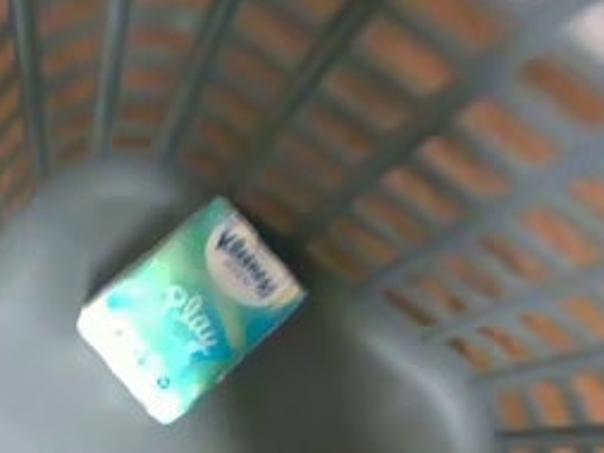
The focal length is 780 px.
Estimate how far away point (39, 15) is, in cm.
20.2
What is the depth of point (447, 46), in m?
0.195
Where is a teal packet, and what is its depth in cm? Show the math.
Position in the image: (206, 294)
Endpoints: (117, 373), (266, 246)
Apparent size = sqrt((266 - 117)^2 + (373 - 246)^2) = 196 px
Physical size: about 7.6 cm
Distance = focal length * physical size / apparent size = 780 * 7.6 / 196 = 30.2 cm
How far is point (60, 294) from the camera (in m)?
0.310
